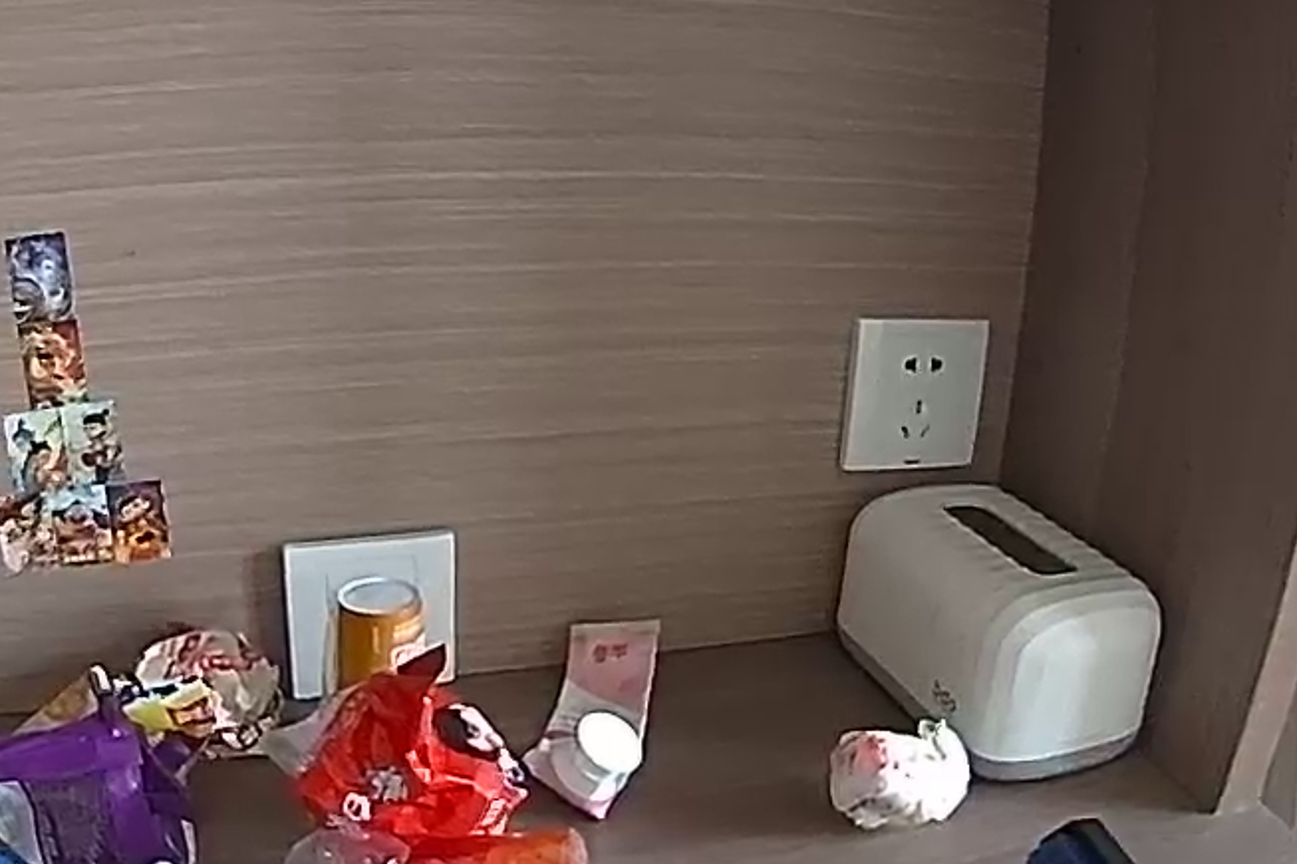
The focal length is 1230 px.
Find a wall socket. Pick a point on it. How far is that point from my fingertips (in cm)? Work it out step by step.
Where the fingertips would meet: pixel (529, 852), depth ≈ 12.9 cm
Wall socket: pixel (916, 378), depth ≈ 63.2 cm
Forward = object depth − fingertip depth = 63.2 − 12.9 = 50.3 cm
Right of the fingertips ≈ 21.2 cm
Down from the fingertips ≈ -11.0 cm
Distance = √(forward² + right² + down²) = √(50.3² + 21.2² + (-11.0)²) = 55.7 cm
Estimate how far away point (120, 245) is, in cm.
51.4
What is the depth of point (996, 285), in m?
0.63
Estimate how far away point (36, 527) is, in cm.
55.2
